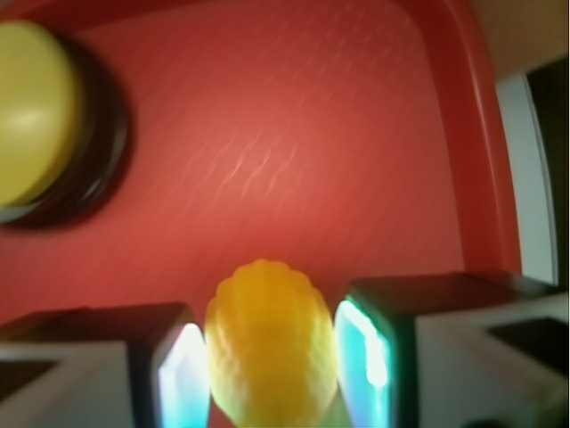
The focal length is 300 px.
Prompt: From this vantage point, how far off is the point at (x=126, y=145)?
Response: The depth is 13.0 cm.

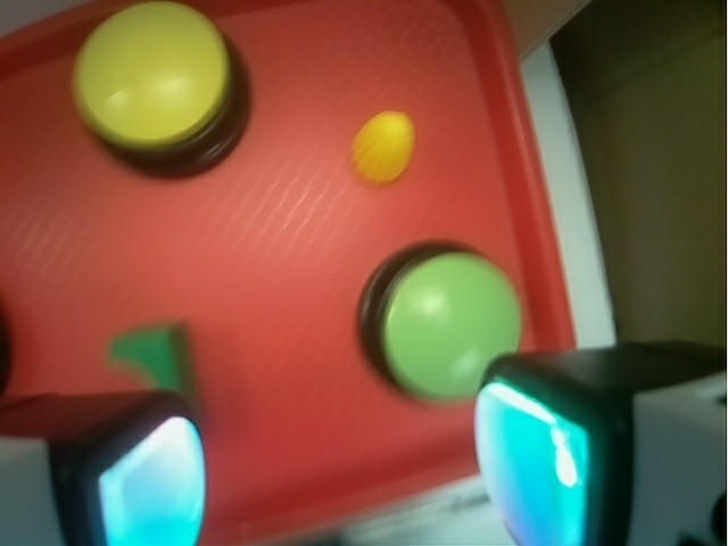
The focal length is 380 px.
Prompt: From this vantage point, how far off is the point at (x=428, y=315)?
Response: The depth is 18.1 cm.

